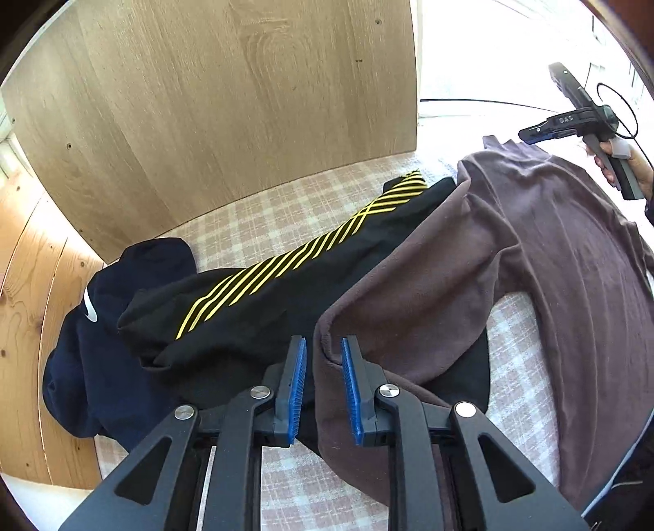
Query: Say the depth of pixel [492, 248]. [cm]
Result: That's 20.7 cm.
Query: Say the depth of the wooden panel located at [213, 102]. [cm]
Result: That's 20.4 cm.
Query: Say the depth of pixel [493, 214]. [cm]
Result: That's 21.6 cm.
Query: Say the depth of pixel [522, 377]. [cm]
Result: That's 15.4 cm.
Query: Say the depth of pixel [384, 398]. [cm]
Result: That's 7.2 cm.
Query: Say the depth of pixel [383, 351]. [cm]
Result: That's 17.1 cm.
